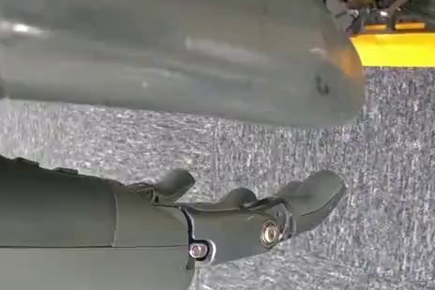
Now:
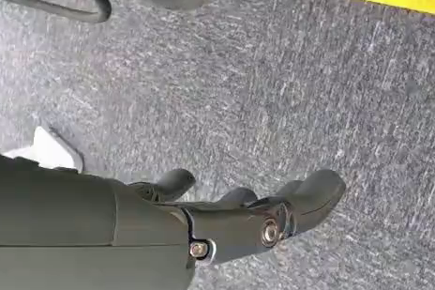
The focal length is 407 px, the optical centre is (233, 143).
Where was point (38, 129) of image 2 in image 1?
out of view
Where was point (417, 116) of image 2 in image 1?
[382, 160]
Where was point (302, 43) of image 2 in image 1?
hidden
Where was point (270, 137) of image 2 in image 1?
hidden
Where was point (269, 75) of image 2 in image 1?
[233, 149]
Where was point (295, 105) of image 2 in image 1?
[264, 173]
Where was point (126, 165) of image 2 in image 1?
hidden
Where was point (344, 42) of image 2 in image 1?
hidden
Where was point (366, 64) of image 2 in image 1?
hidden
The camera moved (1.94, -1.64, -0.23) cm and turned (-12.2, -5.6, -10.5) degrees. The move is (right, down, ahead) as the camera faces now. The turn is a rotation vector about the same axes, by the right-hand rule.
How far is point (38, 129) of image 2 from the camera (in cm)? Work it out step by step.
In image 1: out of view, so can't triangulate
Depth by eye: about 136.1 cm
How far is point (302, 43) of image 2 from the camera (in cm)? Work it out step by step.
In image 1: hidden, so can't triangulate
Depth by eye: about 69.8 cm
